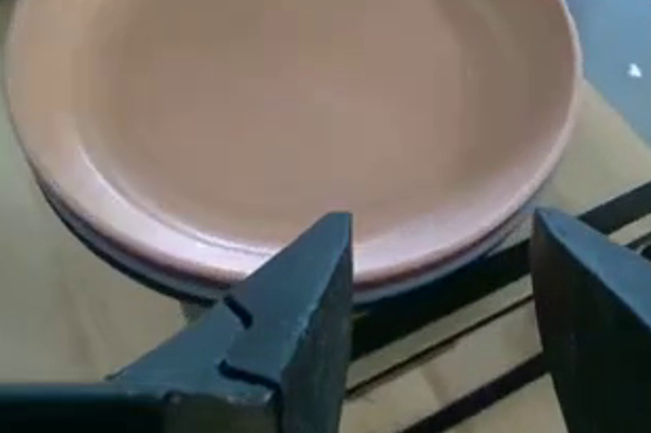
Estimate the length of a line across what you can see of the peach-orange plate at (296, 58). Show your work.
Real size ≈ 19.2 cm
Opposite edges: (6, 65), (577, 82)
Size in pixels = √((577 − 6)² + (82 − 65)²) = 571 px
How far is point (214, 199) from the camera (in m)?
0.22
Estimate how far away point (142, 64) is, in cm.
25.3
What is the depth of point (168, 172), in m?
0.23
